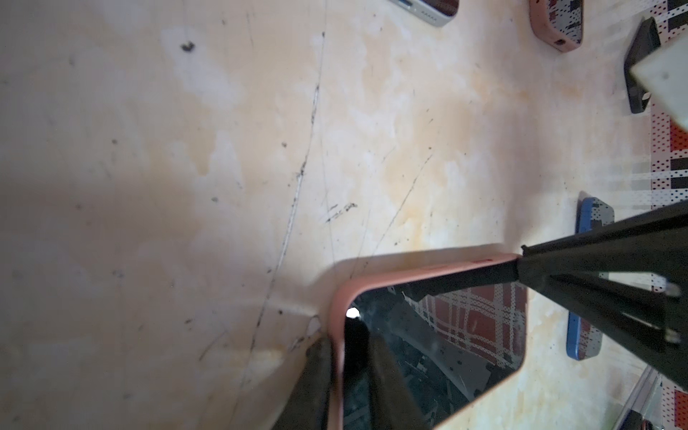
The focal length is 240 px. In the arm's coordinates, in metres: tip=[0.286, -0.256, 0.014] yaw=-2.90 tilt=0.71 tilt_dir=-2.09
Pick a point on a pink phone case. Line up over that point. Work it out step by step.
Pink phone case: pixel (369, 282)
Going straight down, the gripper lands at: (346, 353)
Error right in the image: about 0.012 m
Error up in the image: about 0.024 m
Image right, in the arm's axes = (cos(yaw), sin(yaw)) = (cos(-2.90), sin(-2.90)) = (-0.971, -0.239)
Image up, in the arm's axes = (-sin(yaw), cos(yaw)) = (0.239, -0.971)
Move = error right * image right + error up * image up = 0.012 * (-0.971, -0.239) + 0.024 * (0.239, -0.971) = (-0.006, -0.026) m
New position = tip + move = (0.286, -0.256) + (-0.006, -0.026) = (0.280, -0.282) m
Distance to move = sqrt((-0.006)^2 + (-0.026)^2) = 0.027 m
Already lined up (within 0.02 m)? 0.027 >= 0.02, so no
